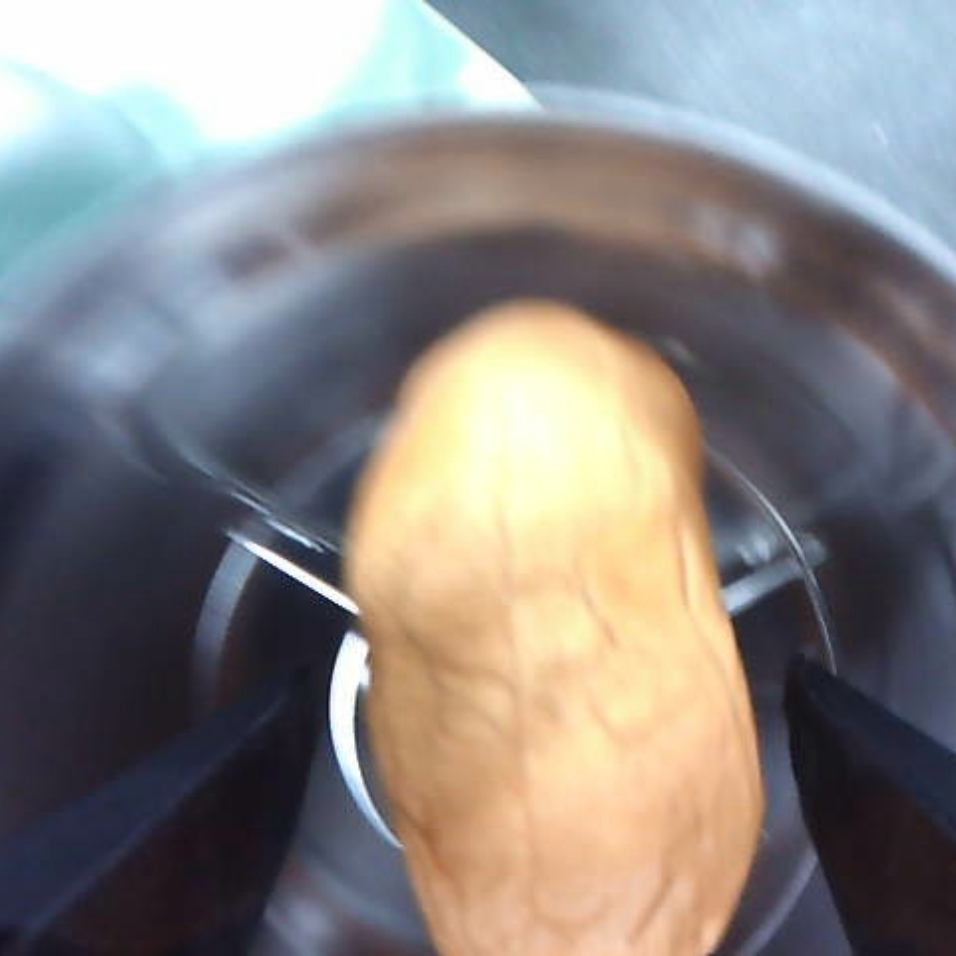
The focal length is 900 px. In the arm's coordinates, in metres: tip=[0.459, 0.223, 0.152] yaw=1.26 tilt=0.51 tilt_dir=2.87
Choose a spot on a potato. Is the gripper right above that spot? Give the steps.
Potato: at (546, 598)
Going straight down, the gripper lands at: (556, 690)
Offset right in the image ≈ -0.001 m
Offset up in the image ≈ 0.013 m
Image right, in the arm's axes = (cos(yaw), sin(yaw)) = (cos(1.26), sin(1.26)) = (0.306, 0.952)
Image up, in the arm's axes = (-sin(yaw), cos(yaw)) = (-0.952, 0.306)
Move = offset right · image right + offset up · image up = -0.001 · (0.306, 0.952) + 0.013 · (-0.952, 0.306) = (-0.013, 0.003) m
Goal = tip + move = (0.459, 0.223) + (-0.013, 0.003) = (0.446, 0.226) m
Length of the move = √((-0.013)² + 0.003²) = 0.013 m
Lined up (within 0.02 m)? 0.013 < 0.02, so yes
